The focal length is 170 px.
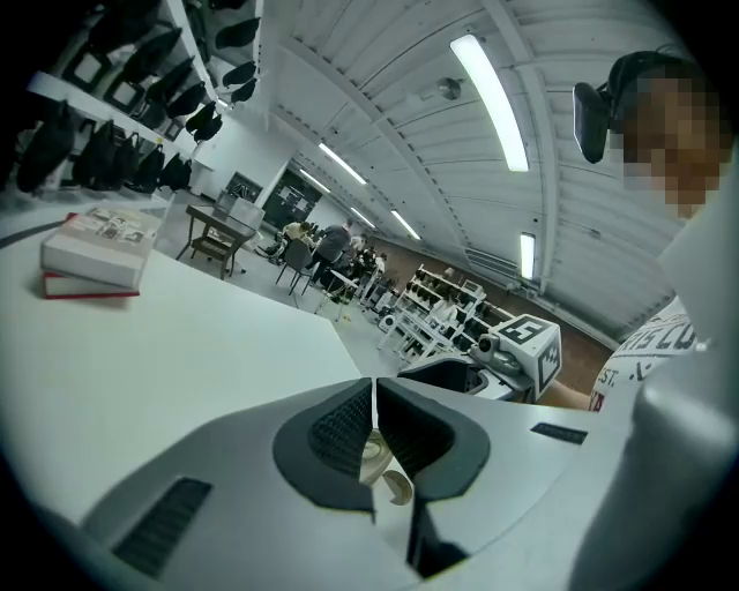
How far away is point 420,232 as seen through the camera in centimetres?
461.8

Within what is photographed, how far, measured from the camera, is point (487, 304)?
3.352 meters

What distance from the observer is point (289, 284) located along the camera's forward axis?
2.802m

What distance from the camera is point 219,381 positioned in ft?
0.604

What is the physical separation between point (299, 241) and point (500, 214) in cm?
310.4

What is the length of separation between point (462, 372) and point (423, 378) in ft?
0.171

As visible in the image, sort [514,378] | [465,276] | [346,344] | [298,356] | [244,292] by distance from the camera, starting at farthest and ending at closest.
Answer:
[465,276] > [346,344] > [244,292] > [298,356] > [514,378]

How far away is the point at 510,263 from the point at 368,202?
3.723 meters

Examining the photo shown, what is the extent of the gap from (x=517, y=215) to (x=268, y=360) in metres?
3.183

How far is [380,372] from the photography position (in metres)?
2.131

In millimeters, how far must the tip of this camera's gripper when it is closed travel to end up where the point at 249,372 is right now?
254

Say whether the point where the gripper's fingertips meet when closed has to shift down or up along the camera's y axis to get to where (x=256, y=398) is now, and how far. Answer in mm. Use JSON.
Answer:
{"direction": "down", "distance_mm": 103}

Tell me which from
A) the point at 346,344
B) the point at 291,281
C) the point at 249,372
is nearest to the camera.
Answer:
the point at 249,372

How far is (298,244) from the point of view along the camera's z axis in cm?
228.1

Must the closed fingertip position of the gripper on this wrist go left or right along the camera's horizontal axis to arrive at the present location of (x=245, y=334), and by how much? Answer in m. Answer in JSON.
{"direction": "left", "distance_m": 0.262}

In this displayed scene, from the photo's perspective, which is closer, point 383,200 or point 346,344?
point 346,344

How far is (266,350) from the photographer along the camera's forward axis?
308 millimetres

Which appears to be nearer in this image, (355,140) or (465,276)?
(355,140)

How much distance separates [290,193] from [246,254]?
2.356 metres

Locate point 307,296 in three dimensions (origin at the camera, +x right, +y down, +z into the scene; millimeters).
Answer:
(-1077, 55, 2871)

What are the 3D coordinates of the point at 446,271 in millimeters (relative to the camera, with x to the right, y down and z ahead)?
(1853, -519, 4072)

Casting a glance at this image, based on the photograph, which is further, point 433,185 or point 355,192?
point 355,192

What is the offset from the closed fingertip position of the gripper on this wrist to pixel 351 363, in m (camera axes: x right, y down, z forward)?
(-0.061, 0.141, 0.350)

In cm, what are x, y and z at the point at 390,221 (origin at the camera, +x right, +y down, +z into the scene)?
(54.3, -196.0, 452.4)

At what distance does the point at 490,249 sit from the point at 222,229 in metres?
4.523

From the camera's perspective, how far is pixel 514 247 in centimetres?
268.7

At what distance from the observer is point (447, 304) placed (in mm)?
2720
